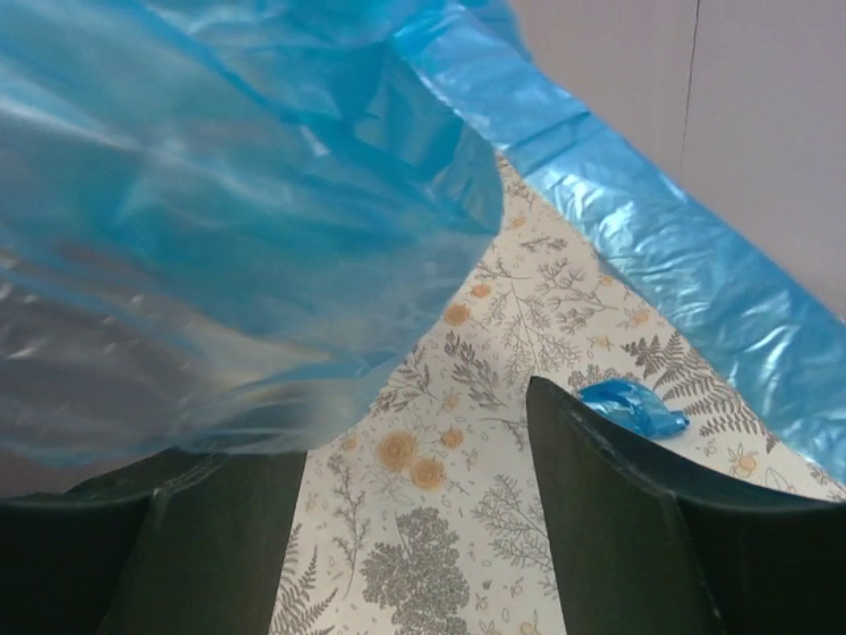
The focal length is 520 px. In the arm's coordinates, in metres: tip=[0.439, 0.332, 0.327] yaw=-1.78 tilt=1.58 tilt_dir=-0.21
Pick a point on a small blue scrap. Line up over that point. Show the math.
Small blue scrap: at (624, 402)
Where the gripper would land: (560, 614)
Offset right in the picture ≈ 0.077 m
Offset up in the picture ≈ 0.139 m
Picture right, in the arm's axes = (cos(yaw), sin(yaw)) = (cos(-1.78), sin(-1.78)) = (-0.208, -0.978)
Picture up, in the arm's axes = (-sin(yaw), cos(yaw)) = (0.978, -0.208)
Move = offset right · picture right + offset up · picture up = 0.077 · (-0.208, -0.978) + 0.139 · (0.978, -0.208) = (0.120, -0.104) m
Goal = tip + move = (0.439, 0.332) + (0.120, -0.104) = (0.559, 0.228) m
Length of the move = √(0.120² + (-0.104)²) = 0.159 m
Lined up before moving (within 0.02 m)? 0.159 ≥ 0.02, so no
